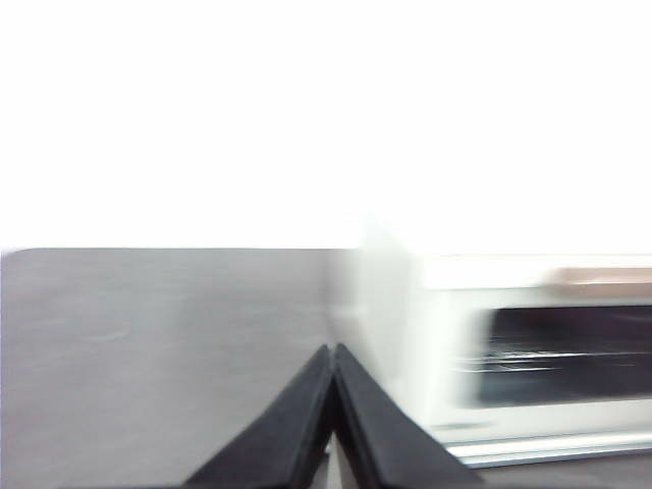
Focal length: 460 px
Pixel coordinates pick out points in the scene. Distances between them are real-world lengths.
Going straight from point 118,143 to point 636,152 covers eighty-one centimetres.
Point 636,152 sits seventy-seven centimetres from the camera.
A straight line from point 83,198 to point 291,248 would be thirty-two centimetres long.
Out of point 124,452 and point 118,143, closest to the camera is point 124,452.
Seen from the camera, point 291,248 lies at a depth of seventy-six centimetres.
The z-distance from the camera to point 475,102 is seventy-one centimetres.
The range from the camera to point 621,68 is seventy-one centimetres.
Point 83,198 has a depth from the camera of sixty-eight centimetres.
